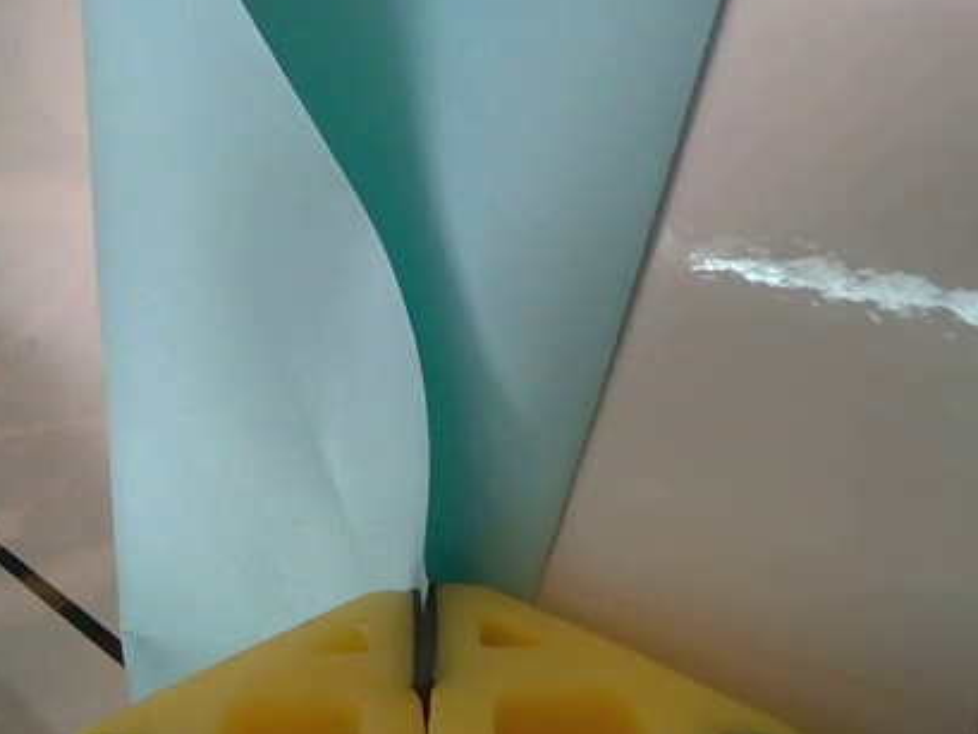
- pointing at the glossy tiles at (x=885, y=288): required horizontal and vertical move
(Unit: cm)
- 3.3 cm to the right; 4.3 cm up
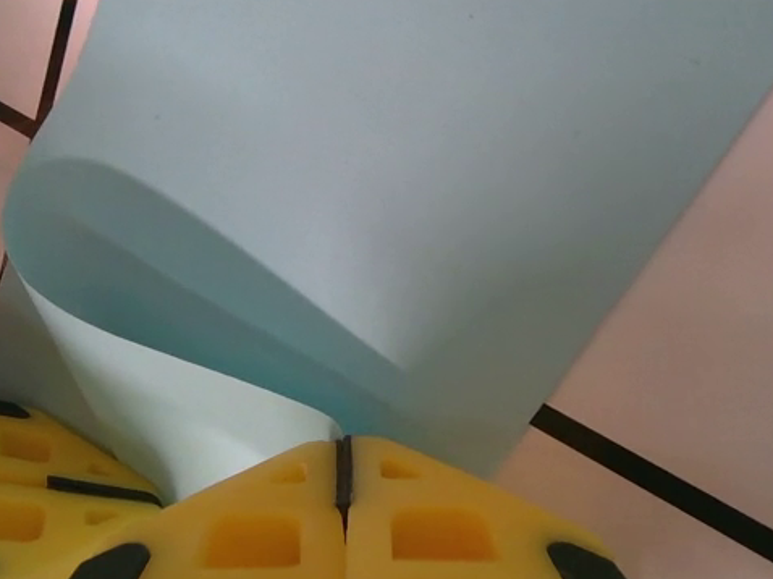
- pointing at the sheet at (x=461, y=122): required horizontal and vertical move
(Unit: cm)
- 1.7 cm to the right; 4.6 cm up
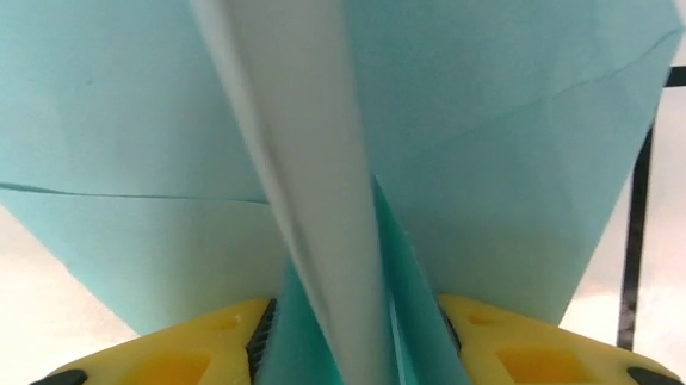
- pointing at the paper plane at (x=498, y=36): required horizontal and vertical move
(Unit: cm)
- 2.6 cm to the right; 5.3 cm up
